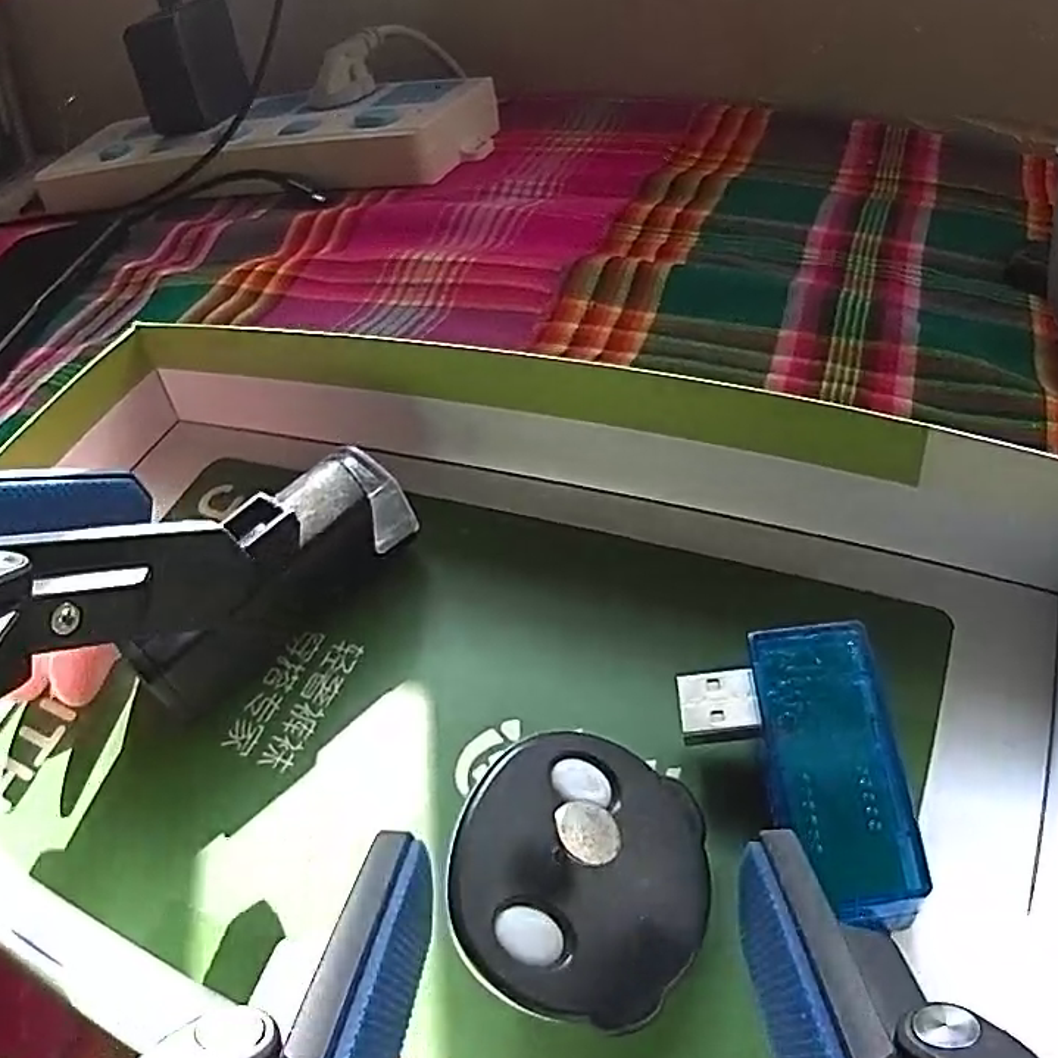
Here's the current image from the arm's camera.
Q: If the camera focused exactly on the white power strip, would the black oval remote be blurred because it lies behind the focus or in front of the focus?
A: In front of the focus.
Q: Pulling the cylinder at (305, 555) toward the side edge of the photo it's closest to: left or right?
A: Left.
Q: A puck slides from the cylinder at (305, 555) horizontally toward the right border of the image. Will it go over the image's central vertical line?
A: Yes.
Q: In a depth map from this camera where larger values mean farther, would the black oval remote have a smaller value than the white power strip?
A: Yes.
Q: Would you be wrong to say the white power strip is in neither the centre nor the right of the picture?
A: No.
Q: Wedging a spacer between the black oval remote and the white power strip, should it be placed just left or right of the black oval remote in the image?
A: Left.
